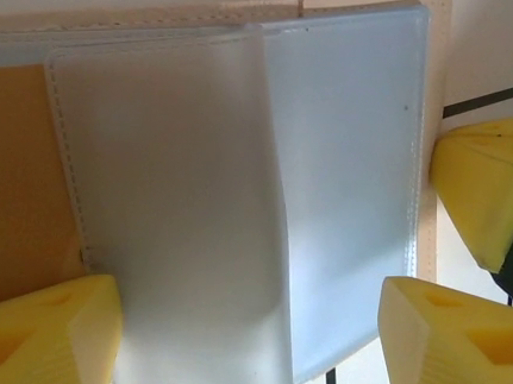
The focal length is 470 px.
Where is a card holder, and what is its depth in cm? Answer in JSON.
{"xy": [166, 124], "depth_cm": 8.9}
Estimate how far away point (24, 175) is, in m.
0.083
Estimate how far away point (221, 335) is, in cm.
10.3
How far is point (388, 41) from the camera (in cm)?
12.1
